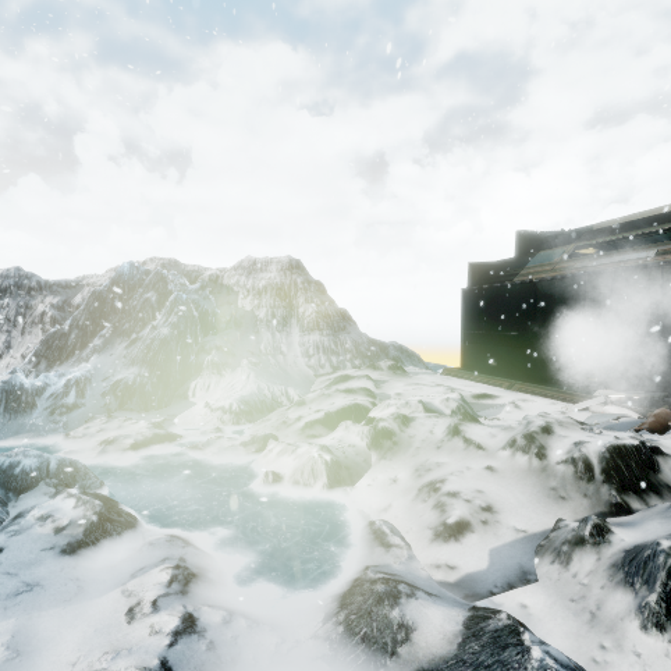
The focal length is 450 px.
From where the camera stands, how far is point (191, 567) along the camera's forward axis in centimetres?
484

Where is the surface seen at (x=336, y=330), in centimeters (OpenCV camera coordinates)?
(-5, -20, 1768)

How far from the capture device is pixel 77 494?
588 centimetres

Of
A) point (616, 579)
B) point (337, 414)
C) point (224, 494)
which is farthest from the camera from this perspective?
point (337, 414)

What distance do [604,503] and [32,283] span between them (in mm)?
21483

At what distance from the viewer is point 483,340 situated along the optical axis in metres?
14.5

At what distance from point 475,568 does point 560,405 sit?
6.02 m

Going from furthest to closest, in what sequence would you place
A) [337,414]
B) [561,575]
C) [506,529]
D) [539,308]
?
[539,308]
[337,414]
[506,529]
[561,575]

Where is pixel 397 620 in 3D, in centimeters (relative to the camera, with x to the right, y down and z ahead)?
(51, 243, 394)

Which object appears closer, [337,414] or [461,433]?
[461,433]

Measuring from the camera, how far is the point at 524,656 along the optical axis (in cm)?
312

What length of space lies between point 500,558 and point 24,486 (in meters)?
6.50

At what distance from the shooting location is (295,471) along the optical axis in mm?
7587

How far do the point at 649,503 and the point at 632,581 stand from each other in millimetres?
1834

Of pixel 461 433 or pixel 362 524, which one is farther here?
pixel 461 433

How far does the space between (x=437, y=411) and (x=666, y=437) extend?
138 inches

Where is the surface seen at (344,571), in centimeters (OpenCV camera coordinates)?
(8, 271, 523)

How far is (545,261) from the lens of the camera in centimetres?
1303

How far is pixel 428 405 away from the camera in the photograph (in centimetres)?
930

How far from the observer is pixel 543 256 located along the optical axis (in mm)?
13307

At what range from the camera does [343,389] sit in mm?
11446

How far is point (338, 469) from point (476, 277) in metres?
10.3
